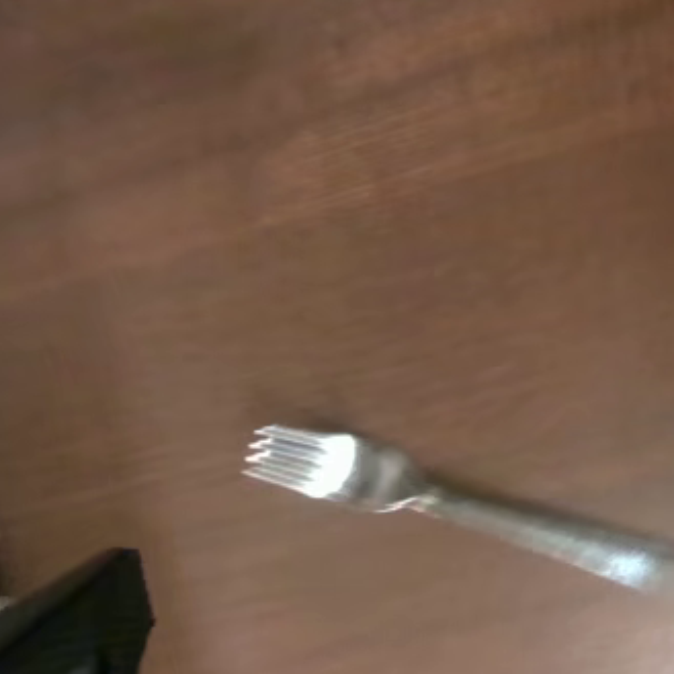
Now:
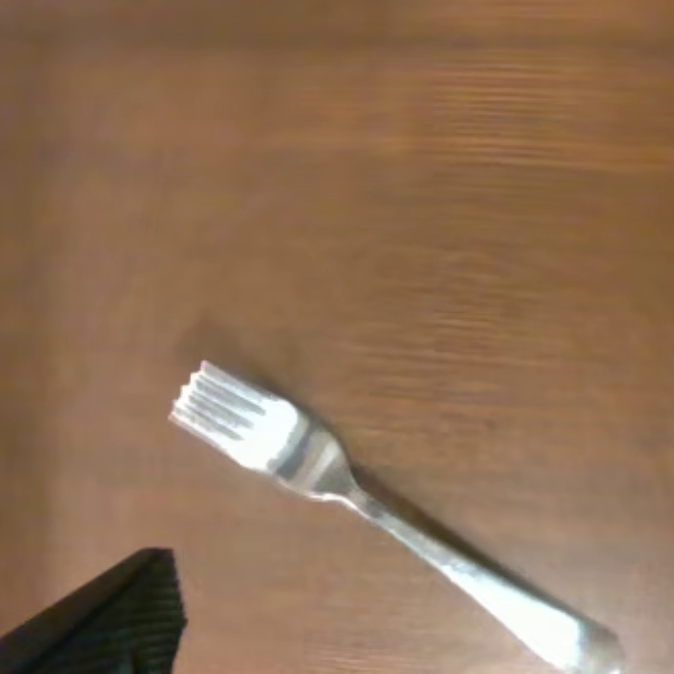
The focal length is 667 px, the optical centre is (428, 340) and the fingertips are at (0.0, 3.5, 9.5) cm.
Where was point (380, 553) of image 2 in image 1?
[458, 540]
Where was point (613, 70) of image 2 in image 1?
[526, 69]
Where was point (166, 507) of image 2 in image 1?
[271, 554]
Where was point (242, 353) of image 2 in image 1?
[291, 405]
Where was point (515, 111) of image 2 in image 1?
[455, 132]
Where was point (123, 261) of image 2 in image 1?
[173, 359]
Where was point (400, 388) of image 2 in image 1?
[434, 393]
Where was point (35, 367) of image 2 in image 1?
[133, 465]
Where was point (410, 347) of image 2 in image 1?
[430, 357]
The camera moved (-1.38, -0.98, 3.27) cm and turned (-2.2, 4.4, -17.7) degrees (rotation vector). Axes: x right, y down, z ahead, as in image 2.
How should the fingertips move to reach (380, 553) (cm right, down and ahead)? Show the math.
In image 1: (458, 540)
Lens distortion: small
Without the rotation = (458, 540) rotated by (2.2, -4.4, 17.7) degrees = (350, 505)
Shift in y = 505 - 553 = -48 px
Pixels from centre = 505 - 340 = 165 px
Depth = (focal length · move down - pixels from centre · move ahead) / shift = (667 · (-0.98) - 165 · 3.27) / (-48) = (-653.66 - 539.55) / (-48) = -1193.21 / (-48) = 24.9 cm
Right of the camera = (x - centre x) · depth / focal length = (380 - 428) · 24.9 / 667 = -1.8 cm
Down from the camera = (y - centre y) · depth / focal length = (553 - 340) · 24.9 / 667 = 8.0 cm
From the fingertips = (right, down, depth) - fingertips = (-1.8, 8.0, 24.9) - (0.0, 3.5, 9.5) = (-1.8, 4.5, 15.4) cm
Between the fingers? no
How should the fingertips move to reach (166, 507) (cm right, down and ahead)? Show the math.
In image 1: (271, 554)
Lens distortion: small
Without the rotation = (271, 554) rotated by (2.2, -4.4, 17.7) degrees = (163, 465)
Shift in y = 465 - 507 = -42 px
Pixels from centre = 465 - 340 = 125 px
Depth = (focal length · move down - pixels from centre · move ahead) / shift = (667 · (-0.98) - 125 · 3.27) / (-42) = (-653.66 - 408.75) / (-42) = -1062.41 / (-42) = 25.3 cm
Right of the camera = (x - centre x) · depth / focal length = (166 - 428) · 25.3 / 667 = -9.9 cm
Down from the camera = (y - centre y) · depth / focal length = (507 - 340) · 25.3 / 667 = 6.3 cm
From the fingertips = (right, down, depth) - fingertips = (-9.9, 6.3, 25.3) - (0.0, 3.5, 9.5) = (-9.9, 2.8, 15.8) cm
Between the fingers? no
